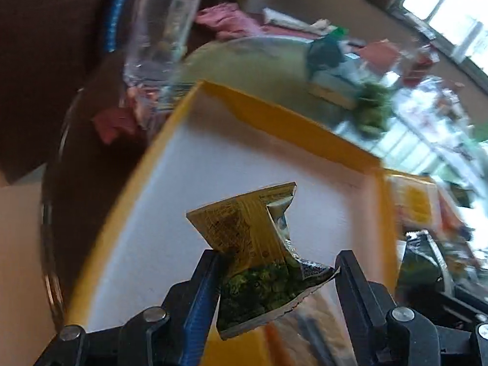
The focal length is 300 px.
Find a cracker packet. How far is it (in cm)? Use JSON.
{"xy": [267, 279], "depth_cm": 10.6}
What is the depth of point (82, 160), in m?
0.248
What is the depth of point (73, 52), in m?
0.841
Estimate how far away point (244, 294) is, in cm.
10.5
